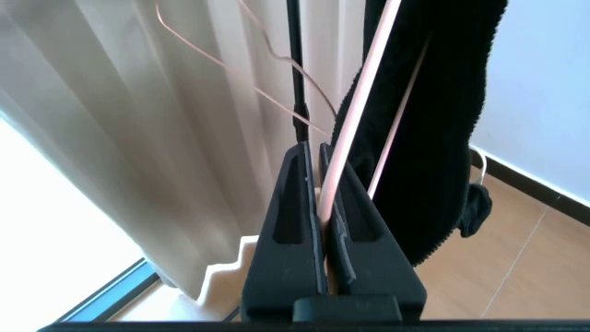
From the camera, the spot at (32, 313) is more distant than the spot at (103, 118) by eighteen inches.
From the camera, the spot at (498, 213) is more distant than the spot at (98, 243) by thirteen inches.
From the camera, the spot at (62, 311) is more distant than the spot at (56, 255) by six inches.
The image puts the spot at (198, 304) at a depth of forty-six inches.
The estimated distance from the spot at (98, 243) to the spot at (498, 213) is sixty-six inches.
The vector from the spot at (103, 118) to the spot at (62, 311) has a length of thirty-nine inches.
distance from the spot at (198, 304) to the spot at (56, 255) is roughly twenty inches
